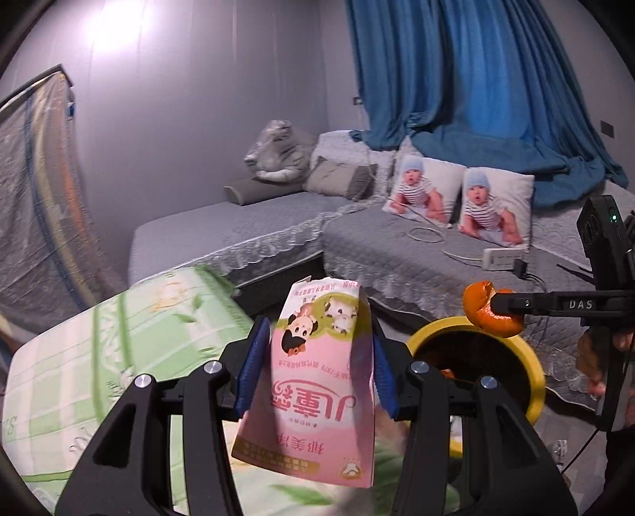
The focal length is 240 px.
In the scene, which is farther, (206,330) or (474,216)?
(474,216)

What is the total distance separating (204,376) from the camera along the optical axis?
0.219ft

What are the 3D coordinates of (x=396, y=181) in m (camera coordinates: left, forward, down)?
(-0.466, 1.344, -0.453)

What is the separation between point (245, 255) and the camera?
1008 mm

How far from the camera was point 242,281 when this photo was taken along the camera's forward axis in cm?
102.2

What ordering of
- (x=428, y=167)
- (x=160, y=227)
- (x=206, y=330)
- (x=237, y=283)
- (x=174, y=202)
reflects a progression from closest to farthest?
(x=206, y=330) < (x=237, y=283) < (x=428, y=167) < (x=160, y=227) < (x=174, y=202)

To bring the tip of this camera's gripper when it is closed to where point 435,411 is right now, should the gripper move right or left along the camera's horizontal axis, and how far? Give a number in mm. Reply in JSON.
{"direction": "right", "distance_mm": 33}

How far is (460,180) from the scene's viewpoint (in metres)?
1.090

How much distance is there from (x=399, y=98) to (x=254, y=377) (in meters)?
1.955

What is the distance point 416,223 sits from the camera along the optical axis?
1128 mm

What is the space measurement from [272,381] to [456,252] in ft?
3.070

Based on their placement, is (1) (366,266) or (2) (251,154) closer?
(1) (366,266)

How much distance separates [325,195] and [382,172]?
436 millimetres

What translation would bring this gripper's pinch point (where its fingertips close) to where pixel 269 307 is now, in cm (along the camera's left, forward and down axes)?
(25.3, 112.0, 22.3)

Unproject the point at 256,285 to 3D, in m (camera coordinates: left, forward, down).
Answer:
(0.278, 1.088, 0.125)

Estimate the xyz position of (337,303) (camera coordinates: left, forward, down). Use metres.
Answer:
(-0.010, 0.118, 0.022)

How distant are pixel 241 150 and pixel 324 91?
1.123 meters

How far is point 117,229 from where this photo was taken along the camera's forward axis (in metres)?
1.314

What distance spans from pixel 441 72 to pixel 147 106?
6.560 feet

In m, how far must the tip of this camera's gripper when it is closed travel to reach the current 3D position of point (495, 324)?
0.171

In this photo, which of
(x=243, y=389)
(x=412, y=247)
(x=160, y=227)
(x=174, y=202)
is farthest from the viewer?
(x=174, y=202)

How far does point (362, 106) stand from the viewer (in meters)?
1.869

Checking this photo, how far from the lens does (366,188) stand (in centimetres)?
156.7

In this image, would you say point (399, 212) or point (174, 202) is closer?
point (399, 212)

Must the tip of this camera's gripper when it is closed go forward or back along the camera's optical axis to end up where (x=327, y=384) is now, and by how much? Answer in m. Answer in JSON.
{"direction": "back", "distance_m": 0.042}

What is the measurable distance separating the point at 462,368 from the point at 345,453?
0.469 meters

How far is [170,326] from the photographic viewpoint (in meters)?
0.371
